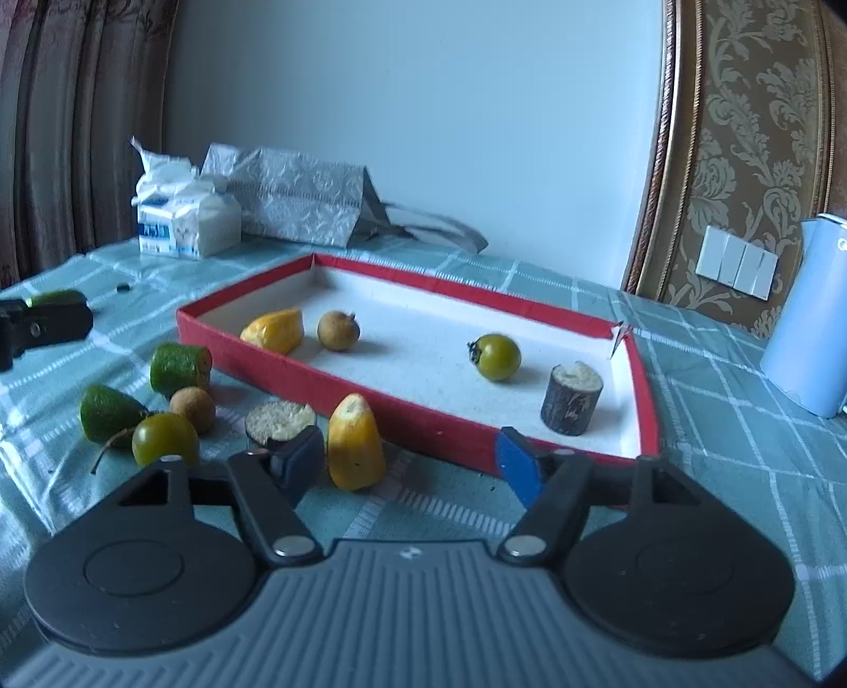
Estimate how far from the lens the tray is. Reply in plain English.
The depth is 11.2 inches.

What's the green tomato located at (495, 354)'s width? Reply in plain English.
1.3 inches wide.

